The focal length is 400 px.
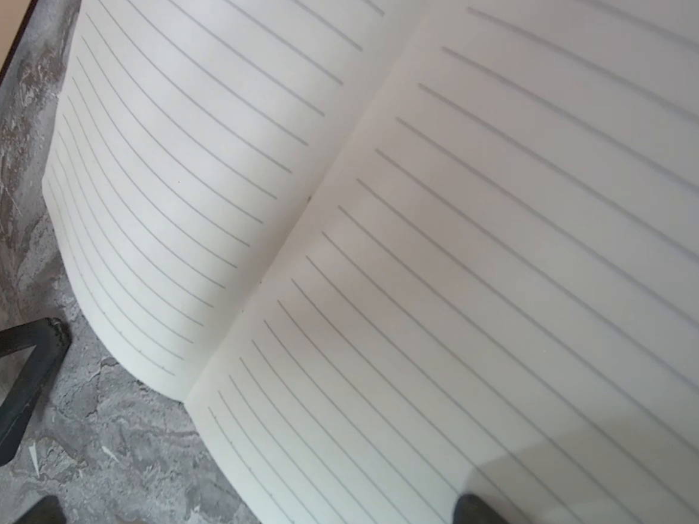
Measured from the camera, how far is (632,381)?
0.301ft

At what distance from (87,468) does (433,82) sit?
21.9 cm

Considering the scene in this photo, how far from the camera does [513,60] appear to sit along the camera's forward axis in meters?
0.099

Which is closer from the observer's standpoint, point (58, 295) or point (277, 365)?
point (277, 365)

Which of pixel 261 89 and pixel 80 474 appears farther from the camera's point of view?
pixel 80 474

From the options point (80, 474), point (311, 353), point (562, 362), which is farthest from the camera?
point (80, 474)

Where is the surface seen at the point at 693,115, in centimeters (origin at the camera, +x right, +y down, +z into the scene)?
(5.9, -2.4, 8.8)

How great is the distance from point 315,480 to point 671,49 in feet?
0.406

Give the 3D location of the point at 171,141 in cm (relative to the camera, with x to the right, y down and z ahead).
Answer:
(-5.5, -3.5, 11.8)

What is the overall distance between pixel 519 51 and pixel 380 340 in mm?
69

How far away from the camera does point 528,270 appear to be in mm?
99

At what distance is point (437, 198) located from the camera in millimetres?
106

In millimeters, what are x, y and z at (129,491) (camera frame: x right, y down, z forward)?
(-101, 99, 163)

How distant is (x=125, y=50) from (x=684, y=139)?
141 mm

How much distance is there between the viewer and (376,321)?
113 millimetres

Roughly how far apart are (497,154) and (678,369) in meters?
0.052

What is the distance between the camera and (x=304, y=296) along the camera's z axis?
0.398 ft

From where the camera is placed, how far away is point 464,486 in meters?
0.104

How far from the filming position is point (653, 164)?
0.090m

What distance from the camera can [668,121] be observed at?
0.293 ft

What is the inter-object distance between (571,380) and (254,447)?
9.4 cm

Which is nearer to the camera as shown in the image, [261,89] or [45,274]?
[261,89]

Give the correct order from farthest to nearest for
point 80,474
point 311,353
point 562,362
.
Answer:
point 80,474 > point 311,353 > point 562,362
